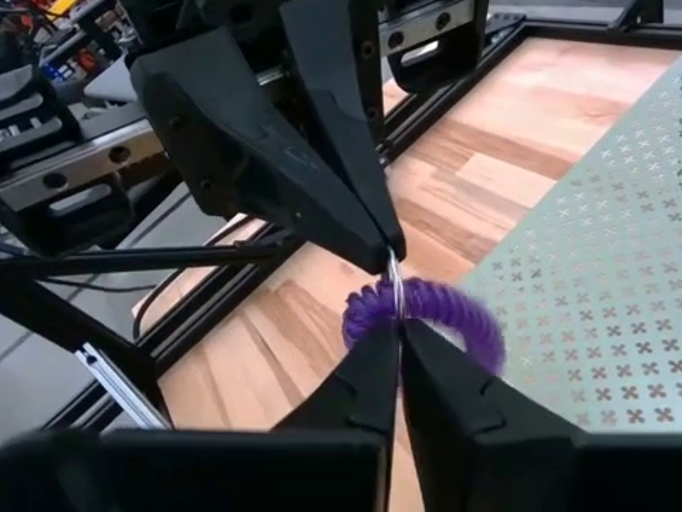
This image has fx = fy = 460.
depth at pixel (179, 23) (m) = 0.14
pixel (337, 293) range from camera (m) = 0.55
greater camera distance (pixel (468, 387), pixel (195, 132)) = pixel (195, 132)
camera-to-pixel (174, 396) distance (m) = 0.57
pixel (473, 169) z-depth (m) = 0.56
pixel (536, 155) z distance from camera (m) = 0.53
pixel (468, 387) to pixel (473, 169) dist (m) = 0.53
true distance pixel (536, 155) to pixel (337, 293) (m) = 0.28
